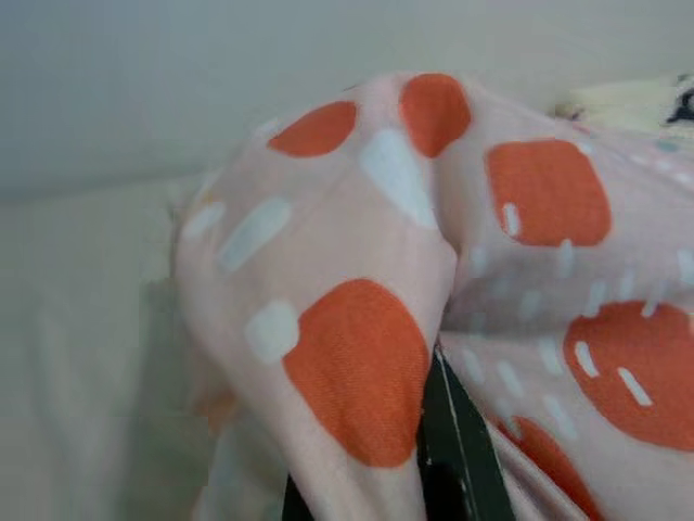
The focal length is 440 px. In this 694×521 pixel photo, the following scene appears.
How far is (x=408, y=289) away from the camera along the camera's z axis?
84 mm

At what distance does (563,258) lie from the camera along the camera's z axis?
0.099 meters

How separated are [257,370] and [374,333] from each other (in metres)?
0.022

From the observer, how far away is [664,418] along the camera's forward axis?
94 millimetres

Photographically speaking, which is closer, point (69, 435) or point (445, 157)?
point (445, 157)

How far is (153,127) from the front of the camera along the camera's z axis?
83.0 cm

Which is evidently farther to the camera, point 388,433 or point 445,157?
point 445,157

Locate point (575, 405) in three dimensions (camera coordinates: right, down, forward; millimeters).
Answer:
(51, 32, 97)

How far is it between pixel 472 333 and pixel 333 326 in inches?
1.69

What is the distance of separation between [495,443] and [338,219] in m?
0.053

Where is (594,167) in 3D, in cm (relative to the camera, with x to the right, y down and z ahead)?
(6.2, -2.3, 11.0)

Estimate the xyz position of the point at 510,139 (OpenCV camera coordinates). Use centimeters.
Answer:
(4.0, -3.0, 10.7)

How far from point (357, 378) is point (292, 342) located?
15 mm

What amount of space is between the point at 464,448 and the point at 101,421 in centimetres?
48.7

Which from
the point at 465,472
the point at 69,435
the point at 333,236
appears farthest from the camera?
the point at 69,435

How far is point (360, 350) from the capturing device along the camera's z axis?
0.240 ft

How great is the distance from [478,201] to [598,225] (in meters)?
0.029

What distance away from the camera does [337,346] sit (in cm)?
7.4

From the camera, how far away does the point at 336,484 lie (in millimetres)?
66

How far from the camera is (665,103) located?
928mm

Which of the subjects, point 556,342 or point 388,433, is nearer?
point 388,433

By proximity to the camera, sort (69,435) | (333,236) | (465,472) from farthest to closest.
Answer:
(69,435) > (333,236) > (465,472)

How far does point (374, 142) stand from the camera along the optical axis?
105 mm
